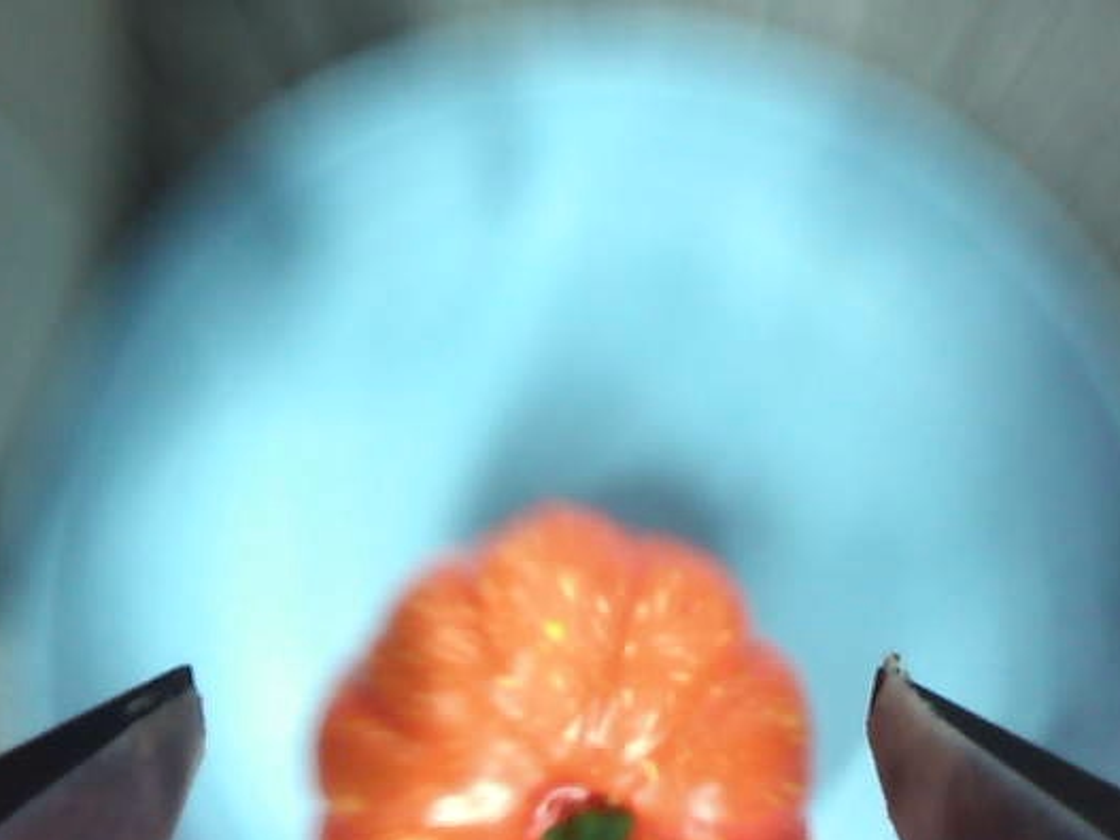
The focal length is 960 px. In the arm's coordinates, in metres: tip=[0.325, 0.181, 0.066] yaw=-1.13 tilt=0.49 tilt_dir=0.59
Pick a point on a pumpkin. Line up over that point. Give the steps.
Pumpkin: pixel (564, 758)
Spot straight below the gripper: (539, 693)
Gap right in the image ≈ 0.003 m
Gap up in the image ≈ -0.009 m
Image right, in the arm's axes = (cos(yaw), sin(yaw)) = (cos(-1.13), sin(-1.13)) = (0.427, -0.904)
Image up, in the arm's axes = (-sin(yaw), cos(yaw)) = (0.904, 0.427)
Move = gap right * image right + gap up * image up = 0.003 * (0.427, -0.904) + (-0.009) * (0.904, 0.427) = (-0.007, -0.007) m
Target = tip + move = (0.325, 0.181) + (-0.007, -0.007) = (0.318, 0.174) m
Distance to move = sqrt((-0.007)^2 + (-0.007)^2) = 0.010 m
Lined up before moving (within 0.02 m)? 0.010 < 0.02, so yes
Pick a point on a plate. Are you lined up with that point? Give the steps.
Plate: pixel (693, 381)
Spot straight below the gripper: (539, 693)
Gap right in the image ≈ 0.026 m
Gap up in the image ≈ 0.057 m
Image right, in the arm's axes = (cos(yaw), sin(yaw)) = (cos(-1.13), sin(-1.13)) = (0.427, -0.904)
Image up, in the arm's axes = (-sin(yaw), cos(yaw)) = (0.904, 0.427)
Move = gap right * image right + gap up * image up = 0.026 * (0.427, -0.904) + 0.057 * (0.904, 0.427) = (0.063, 0.001) m
Target = tip + move = (0.325, 0.181) + (0.063, 0.001) = (0.388, 0.182) m
Distance to move = sqrt(0.063^2 + 0.001^2) = 0.063 m
Lined up (within 0.02 m)? 0.063 >= 0.02, so no
